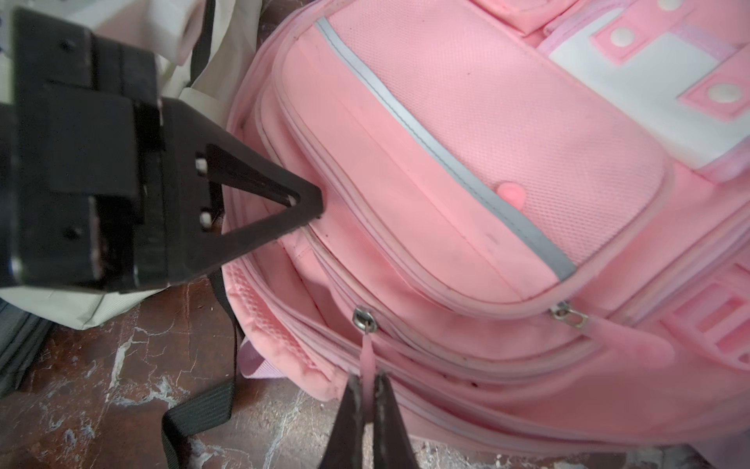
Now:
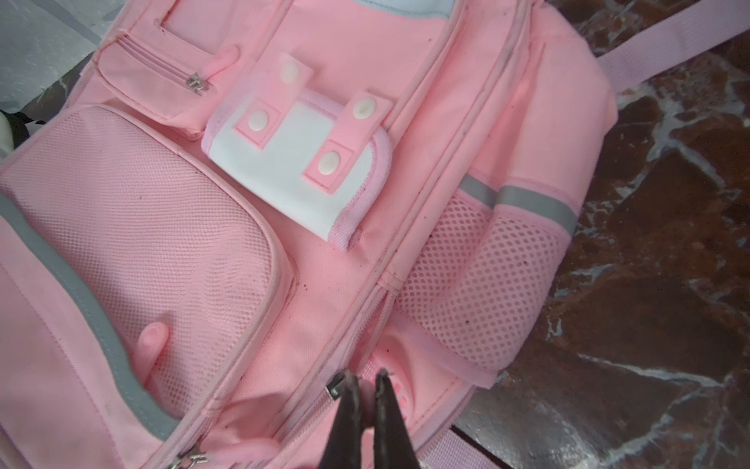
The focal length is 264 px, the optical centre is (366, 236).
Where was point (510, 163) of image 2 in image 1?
out of view
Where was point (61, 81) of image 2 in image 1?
out of view
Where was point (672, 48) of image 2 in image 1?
out of view
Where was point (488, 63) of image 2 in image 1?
out of view
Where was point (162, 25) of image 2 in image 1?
out of view
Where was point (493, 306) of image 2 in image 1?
out of view
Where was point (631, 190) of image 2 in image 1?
out of view
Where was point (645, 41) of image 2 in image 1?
out of view
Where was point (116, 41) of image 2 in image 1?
out of view
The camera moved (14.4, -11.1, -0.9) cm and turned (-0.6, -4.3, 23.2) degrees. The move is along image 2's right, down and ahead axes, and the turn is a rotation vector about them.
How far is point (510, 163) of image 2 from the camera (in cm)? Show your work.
Match in image 1: out of view, so can't triangulate
Depth ~ 12.6 cm
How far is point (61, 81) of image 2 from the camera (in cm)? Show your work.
Match in image 1: out of view, so can't triangulate
Depth ~ 42.4 cm
